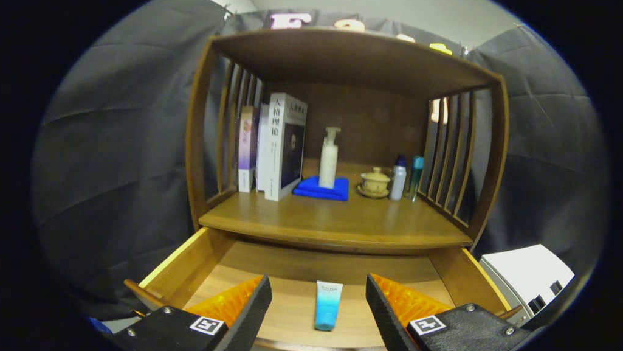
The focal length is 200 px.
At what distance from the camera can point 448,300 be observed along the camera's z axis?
235mm

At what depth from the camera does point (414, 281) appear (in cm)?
30.1

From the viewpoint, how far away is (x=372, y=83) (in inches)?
19.63

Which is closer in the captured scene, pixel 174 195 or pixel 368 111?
pixel 368 111

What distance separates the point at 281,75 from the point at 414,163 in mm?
474

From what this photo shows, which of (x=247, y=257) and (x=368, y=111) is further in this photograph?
(x=368, y=111)

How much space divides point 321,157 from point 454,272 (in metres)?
0.45

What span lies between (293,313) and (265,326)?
0.172 feet

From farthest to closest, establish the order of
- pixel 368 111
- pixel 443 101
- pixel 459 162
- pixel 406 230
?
pixel 368 111
pixel 443 101
pixel 459 162
pixel 406 230

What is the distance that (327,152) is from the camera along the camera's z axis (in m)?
0.51

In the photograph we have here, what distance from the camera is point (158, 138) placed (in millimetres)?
690

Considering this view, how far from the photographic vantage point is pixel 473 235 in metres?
0.28

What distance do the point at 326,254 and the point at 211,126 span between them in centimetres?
86.5

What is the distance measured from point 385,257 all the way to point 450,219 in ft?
0.61

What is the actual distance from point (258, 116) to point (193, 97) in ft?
0.69

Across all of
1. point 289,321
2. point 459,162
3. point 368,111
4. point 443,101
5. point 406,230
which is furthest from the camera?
point 368,111

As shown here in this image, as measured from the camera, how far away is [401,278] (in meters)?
0.32

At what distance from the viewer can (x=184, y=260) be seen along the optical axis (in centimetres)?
23.3

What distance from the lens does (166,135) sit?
2.377 feet

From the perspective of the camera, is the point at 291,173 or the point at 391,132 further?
the point at 391,132

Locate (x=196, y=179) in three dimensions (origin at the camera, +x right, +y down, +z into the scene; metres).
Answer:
(-0.194, 0.002, 0.296)

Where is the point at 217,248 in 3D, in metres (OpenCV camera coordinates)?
(-0.185, 0.158, 0.332)

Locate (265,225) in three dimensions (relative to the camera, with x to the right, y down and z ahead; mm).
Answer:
(-78, 97, 322)
